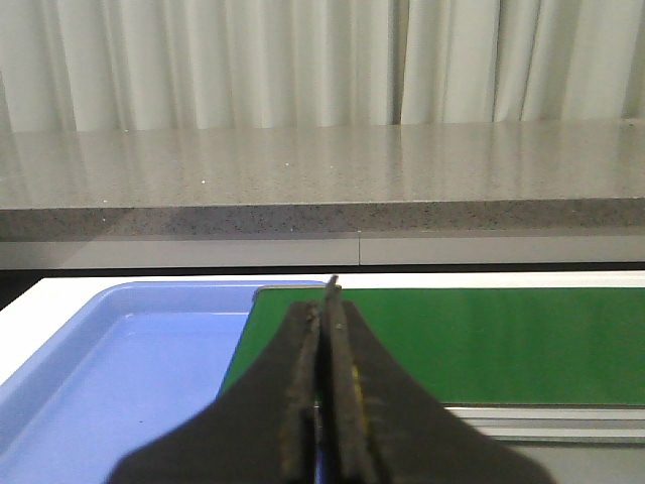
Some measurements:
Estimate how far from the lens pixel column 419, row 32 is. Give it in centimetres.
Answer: Approx. 112.0 cm
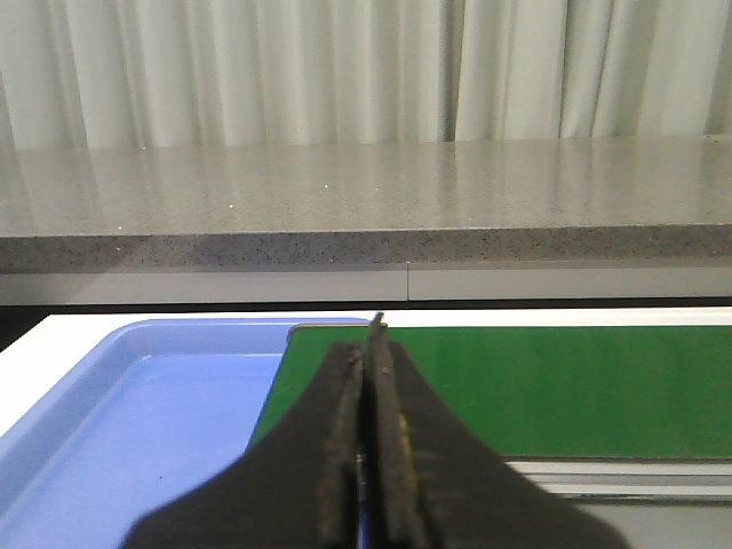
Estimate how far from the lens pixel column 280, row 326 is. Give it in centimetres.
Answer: Approx. 54.0 cm
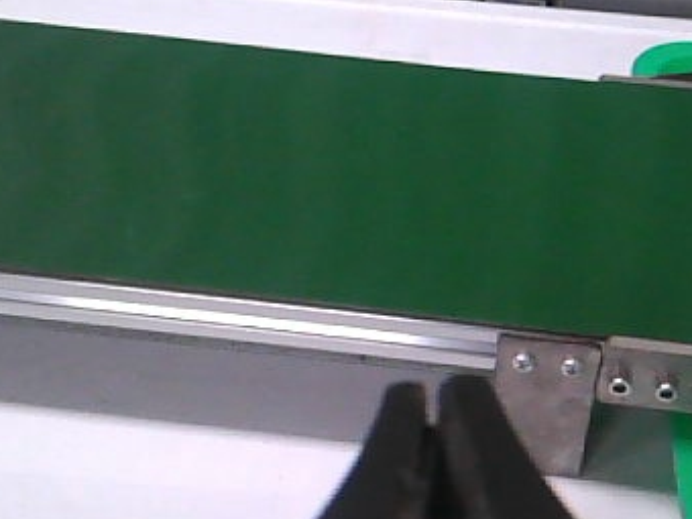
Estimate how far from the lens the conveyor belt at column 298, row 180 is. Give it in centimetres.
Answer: Approx. 38.1 cm
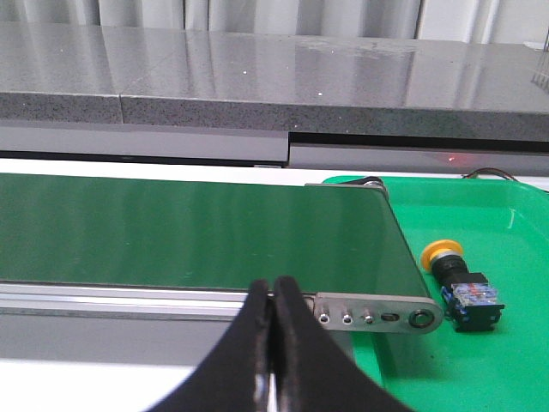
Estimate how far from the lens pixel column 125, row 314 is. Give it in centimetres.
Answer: Approx. 28.3 cm
